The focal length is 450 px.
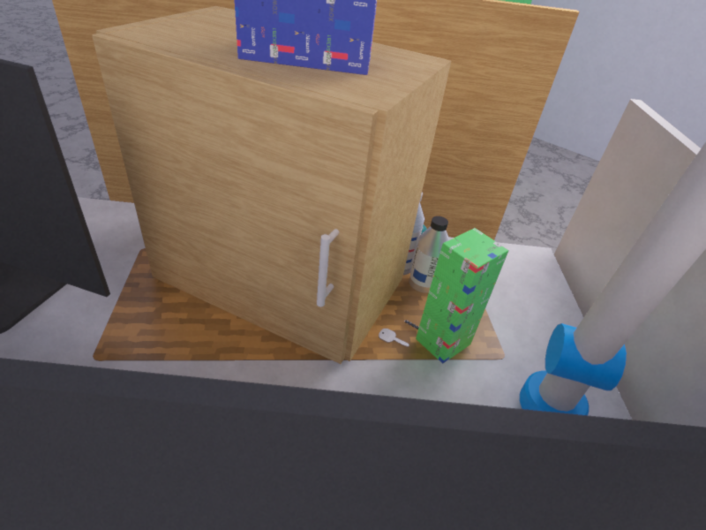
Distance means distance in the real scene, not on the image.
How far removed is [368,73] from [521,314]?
0.55 m

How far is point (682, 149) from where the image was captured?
2.257 ft

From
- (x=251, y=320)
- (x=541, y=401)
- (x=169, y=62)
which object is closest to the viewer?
(x=169, y=62)

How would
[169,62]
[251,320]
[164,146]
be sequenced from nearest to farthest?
[169,62]
[164,146]
[251,320]

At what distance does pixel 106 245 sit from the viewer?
2.954 ft

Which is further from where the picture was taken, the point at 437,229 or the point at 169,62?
the point at 437,229

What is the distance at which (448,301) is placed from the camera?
0.69m

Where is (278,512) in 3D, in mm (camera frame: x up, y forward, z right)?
(-213, 387, -64)

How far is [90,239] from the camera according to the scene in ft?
2.03

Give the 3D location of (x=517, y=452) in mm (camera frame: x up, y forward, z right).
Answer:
(-127, 305, 111)

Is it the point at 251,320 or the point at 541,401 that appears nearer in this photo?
the point at 541,401

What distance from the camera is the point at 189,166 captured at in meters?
0.63

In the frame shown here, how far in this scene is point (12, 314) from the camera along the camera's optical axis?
0.73 meters

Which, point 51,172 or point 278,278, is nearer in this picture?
point 51,172

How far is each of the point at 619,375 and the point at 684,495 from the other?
274mm

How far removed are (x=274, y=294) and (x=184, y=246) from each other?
0.17m

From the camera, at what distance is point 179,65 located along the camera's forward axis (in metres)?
0.54

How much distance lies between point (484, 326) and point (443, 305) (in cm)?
17.3

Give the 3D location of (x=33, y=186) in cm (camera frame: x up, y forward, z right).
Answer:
(10.1, 58.0, -41.2)

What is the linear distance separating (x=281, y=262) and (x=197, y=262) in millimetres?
182

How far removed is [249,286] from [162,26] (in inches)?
15.50

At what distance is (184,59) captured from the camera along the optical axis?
21.00 inches

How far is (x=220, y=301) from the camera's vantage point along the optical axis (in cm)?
78.2
